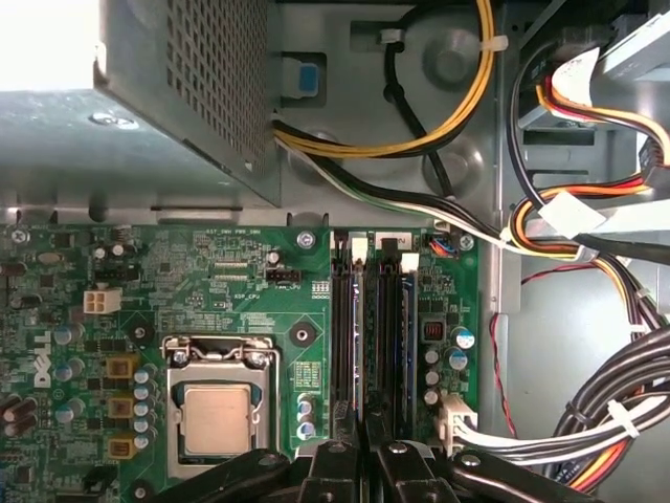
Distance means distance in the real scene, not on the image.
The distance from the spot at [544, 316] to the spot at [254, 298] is 142 mm.
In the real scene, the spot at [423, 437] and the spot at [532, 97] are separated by 152 mm, point to point.
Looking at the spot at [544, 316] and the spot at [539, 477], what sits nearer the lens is the spot at [539, 477].
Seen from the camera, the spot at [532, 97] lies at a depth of 172 mm.
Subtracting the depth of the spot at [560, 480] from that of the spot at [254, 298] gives 47 mm.
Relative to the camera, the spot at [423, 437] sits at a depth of 180 mm.
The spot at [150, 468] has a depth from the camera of 192 mm.
